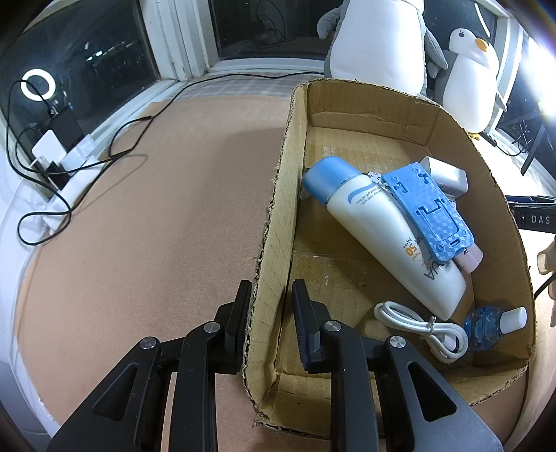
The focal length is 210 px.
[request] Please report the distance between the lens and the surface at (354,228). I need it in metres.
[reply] Close to 0.131 metres.
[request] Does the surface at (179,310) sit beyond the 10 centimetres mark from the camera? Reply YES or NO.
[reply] YES
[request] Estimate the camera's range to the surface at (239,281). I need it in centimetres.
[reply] 14.3 centimetres from the camera.
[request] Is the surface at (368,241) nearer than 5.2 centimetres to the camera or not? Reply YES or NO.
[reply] NO
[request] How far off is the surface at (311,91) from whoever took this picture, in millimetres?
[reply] It's about 190 millimetres away.
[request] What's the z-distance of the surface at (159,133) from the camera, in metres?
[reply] It's 0.261 metres away.
